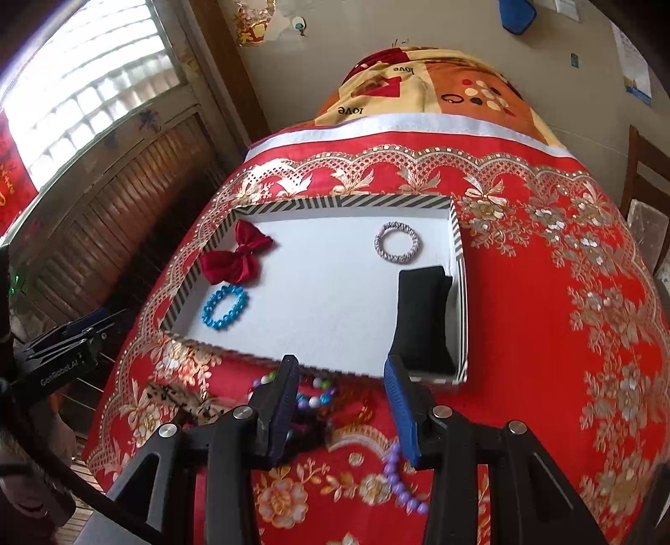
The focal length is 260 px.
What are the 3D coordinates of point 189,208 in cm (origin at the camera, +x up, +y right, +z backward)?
(23.7, -39.2, -57.6)

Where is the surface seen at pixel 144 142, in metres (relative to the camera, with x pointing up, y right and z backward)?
(0.352, -0.438, -0.383)

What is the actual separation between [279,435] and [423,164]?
16.35 inches

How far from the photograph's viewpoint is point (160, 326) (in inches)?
10.41

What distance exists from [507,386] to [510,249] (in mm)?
168

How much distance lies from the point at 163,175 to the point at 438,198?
0.60m

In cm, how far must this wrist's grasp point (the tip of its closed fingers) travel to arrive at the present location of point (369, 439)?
10.2

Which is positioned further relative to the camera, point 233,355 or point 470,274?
point 470,274

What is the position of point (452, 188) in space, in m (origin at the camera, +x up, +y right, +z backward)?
(0.167, 0.176, -0.342)

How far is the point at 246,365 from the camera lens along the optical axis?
25.3 centimetres

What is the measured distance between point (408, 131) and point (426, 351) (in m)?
0.39

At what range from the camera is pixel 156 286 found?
38.4 cm

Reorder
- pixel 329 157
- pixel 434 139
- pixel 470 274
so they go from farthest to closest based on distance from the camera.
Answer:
pixel 329 157 > pixel 434 139 > pixel 470 274

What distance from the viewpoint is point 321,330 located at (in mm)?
255

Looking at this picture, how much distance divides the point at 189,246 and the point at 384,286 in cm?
37.0

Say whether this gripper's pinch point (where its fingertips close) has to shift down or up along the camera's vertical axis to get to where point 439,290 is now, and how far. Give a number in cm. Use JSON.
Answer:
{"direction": "up", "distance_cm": 4.3}

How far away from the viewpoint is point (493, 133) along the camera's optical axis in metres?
0.33

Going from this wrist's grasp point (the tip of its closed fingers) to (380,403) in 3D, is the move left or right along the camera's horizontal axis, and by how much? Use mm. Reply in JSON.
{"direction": "right", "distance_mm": 35}

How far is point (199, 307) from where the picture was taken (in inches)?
12.29

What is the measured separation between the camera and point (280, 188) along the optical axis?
0.43m

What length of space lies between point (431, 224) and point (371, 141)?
0.709 feet

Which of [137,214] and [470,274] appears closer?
[470,274]

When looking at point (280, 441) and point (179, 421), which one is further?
point (179, 421)

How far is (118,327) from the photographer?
154mm

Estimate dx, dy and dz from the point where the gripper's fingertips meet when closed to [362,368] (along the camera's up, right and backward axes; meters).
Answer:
(-0.026, 0.021, -0.094)

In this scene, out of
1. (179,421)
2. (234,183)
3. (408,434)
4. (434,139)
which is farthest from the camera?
(234,183)

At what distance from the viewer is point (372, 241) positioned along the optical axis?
0.31 meters
